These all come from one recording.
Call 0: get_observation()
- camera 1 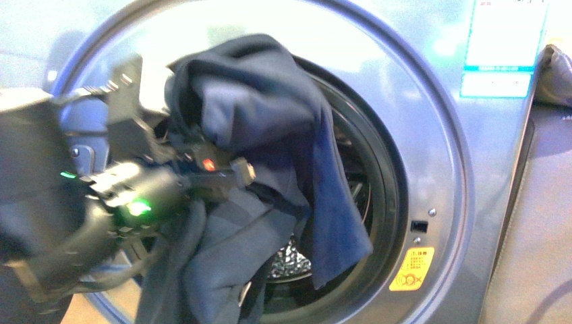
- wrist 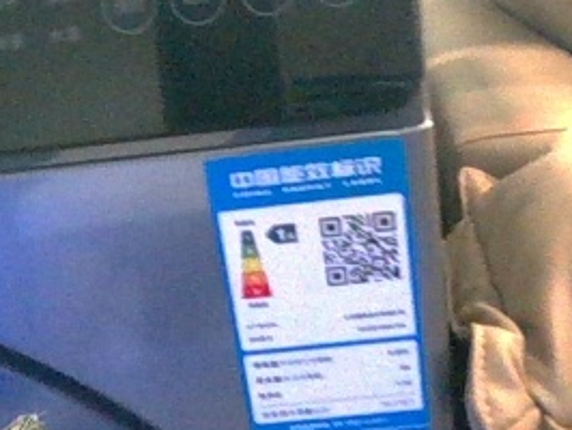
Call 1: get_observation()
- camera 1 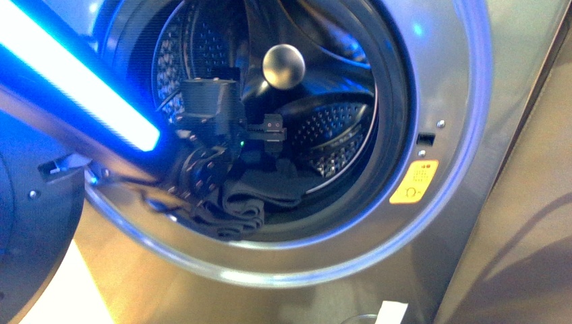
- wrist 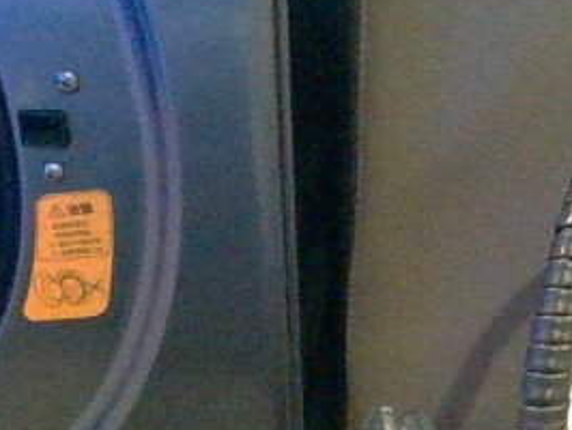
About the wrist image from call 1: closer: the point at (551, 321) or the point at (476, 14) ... The point at (551, 321).
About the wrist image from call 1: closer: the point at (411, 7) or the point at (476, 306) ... The point at (411, 7).
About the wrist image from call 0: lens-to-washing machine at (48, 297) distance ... 12 inches.
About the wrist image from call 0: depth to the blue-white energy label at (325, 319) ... 12 inches.
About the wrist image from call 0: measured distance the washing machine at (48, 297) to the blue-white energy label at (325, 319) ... 4 inches.
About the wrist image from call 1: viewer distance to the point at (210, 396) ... 15 inches.
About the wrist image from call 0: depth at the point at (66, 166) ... 12 inches.
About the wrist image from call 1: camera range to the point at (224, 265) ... 14 inches.
